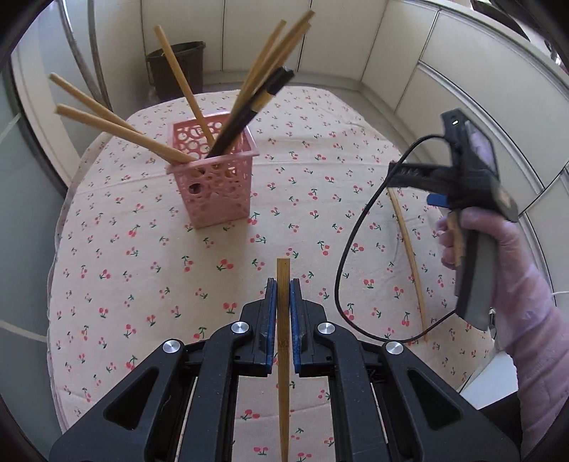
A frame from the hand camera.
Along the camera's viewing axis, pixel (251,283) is 21.6 cm out.
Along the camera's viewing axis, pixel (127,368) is 14.6 cm out.
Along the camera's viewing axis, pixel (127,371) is 14.4 cm out.
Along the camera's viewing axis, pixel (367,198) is 29.6 cm out.
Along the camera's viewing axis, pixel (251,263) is 22.7 cm out.
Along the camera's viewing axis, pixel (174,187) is 26.3 cm out.
